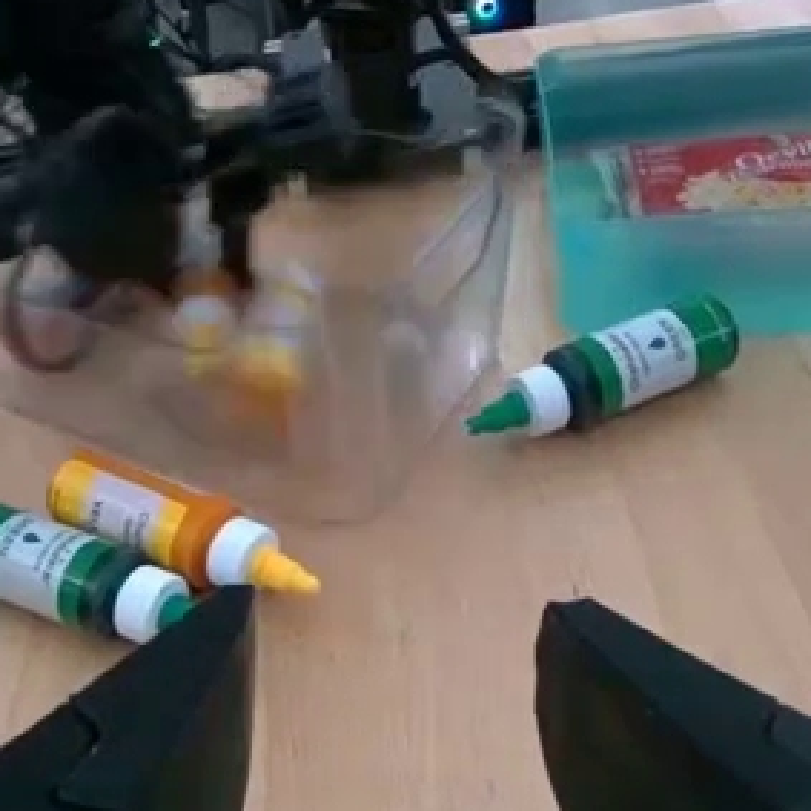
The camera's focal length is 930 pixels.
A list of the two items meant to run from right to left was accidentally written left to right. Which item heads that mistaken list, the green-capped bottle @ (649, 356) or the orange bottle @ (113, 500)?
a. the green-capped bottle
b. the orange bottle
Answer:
b.
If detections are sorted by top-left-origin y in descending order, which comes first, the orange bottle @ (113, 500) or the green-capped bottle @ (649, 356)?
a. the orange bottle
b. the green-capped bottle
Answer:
a.
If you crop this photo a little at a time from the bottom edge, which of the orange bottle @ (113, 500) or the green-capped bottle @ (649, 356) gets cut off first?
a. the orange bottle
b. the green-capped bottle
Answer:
a.
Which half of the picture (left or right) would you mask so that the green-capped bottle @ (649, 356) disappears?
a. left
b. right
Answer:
b.
